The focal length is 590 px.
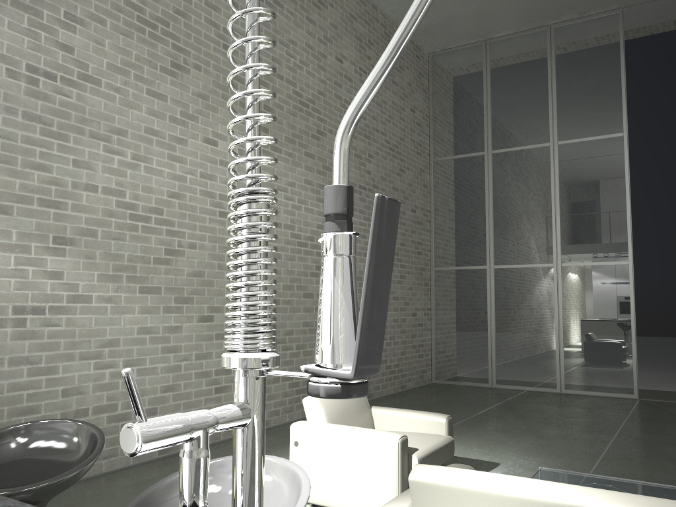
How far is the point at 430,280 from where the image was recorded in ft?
34.2

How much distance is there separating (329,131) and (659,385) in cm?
727

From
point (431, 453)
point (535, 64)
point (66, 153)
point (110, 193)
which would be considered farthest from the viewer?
point (535, 64)

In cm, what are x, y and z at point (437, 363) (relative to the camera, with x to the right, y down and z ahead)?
(174, 193, 1025)

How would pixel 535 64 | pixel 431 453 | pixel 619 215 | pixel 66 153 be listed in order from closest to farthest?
pixel 431 453 < pixel 66 153 < pixel 619 215 < pixel 535 64

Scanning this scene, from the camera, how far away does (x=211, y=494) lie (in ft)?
5.02

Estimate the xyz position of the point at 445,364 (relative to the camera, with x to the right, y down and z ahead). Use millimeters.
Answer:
(1866, 1935, 10182)

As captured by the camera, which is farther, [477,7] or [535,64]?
[535,64]

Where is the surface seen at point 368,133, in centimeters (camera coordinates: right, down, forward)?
(46, -178, 868)

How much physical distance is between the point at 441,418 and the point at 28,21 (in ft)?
13.7

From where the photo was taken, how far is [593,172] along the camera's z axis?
9.17 meters

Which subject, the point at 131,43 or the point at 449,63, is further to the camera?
the point at 449,63

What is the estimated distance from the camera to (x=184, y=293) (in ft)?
17.8

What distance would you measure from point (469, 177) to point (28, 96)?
7513 mm

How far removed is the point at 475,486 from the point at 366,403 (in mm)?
2442

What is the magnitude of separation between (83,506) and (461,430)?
393 cm

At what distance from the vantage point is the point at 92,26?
15.5 ft

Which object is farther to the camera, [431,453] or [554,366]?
[554,366]

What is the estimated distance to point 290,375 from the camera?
1.16 feet

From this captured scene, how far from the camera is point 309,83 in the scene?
738 centimetres

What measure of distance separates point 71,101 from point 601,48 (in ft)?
26.5

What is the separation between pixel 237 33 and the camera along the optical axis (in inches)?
246

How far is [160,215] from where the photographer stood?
5.23 m
